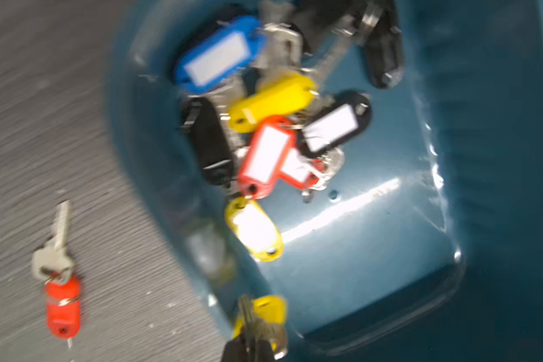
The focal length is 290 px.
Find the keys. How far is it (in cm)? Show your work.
Pixel: (268, 102)
Edges: (231, 125), (312, 81)
Span in the image = sqrt((312 - 231)^2 + (125 - 81)^2) = 92 px
Physical span: about 4.7 cm
Distance from the camera = focal length * physical span / span in the image = 290 * 4.7 / 92 = 14.8 cm
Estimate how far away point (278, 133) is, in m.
0.154
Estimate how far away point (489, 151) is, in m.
0.148
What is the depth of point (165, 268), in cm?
19.3
